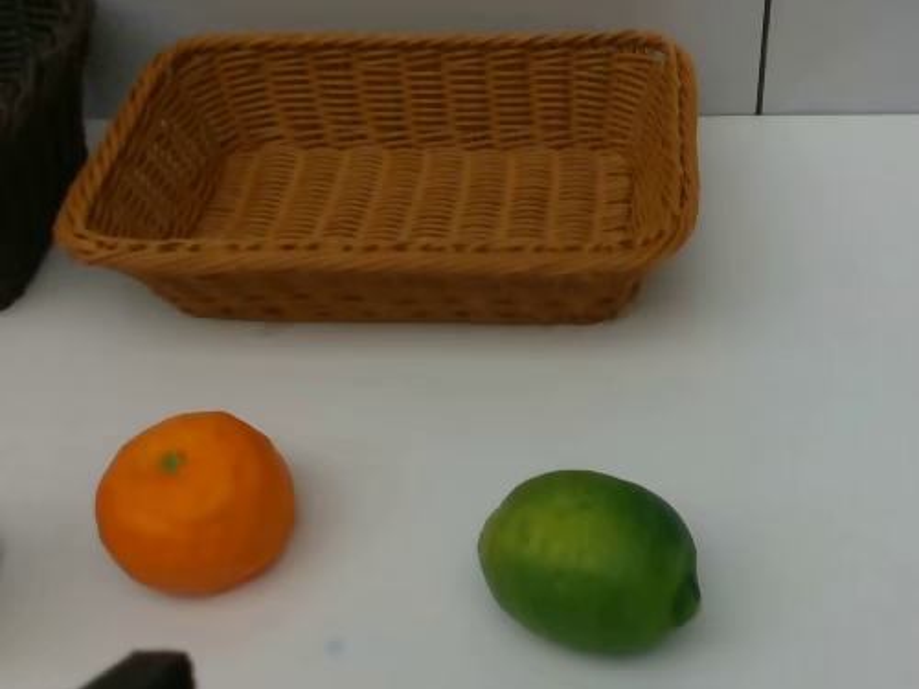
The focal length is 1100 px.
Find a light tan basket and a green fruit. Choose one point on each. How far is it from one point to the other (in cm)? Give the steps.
Light tan basket: pixel (386, 177), depth ≈ 63.3 cm
Green fruit: pixel (590, 561), depth ≈ 38.5 cm
Difference across the image ≈ 21.9 cm
Depth difference = 63.3 − 38.5 = 24.8 cm
Straight-line distance = √(difference across the image² + depth difference²) = √(21.9² + 24.8²) = 33.1 cm
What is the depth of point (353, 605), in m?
0.444
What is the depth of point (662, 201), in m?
0.537
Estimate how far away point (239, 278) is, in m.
0.510
